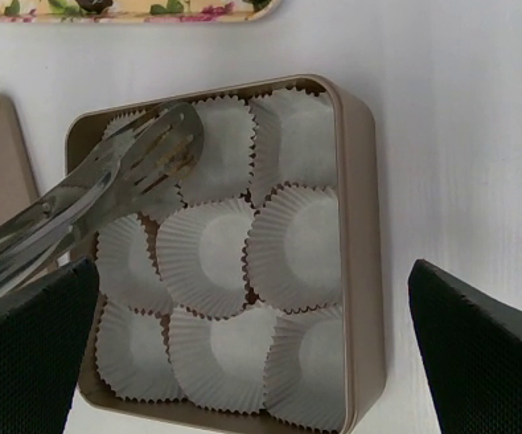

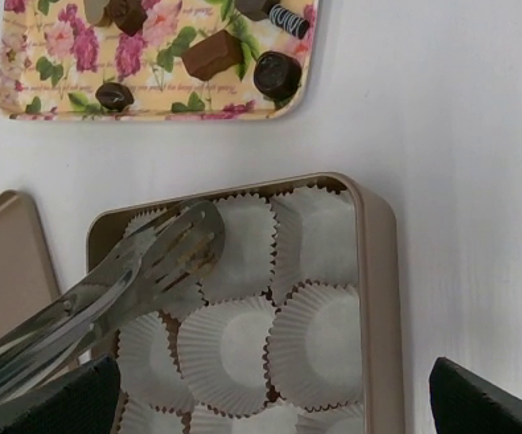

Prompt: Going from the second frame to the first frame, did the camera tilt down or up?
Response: down

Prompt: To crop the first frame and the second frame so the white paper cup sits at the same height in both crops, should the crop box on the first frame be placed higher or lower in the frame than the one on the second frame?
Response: higher

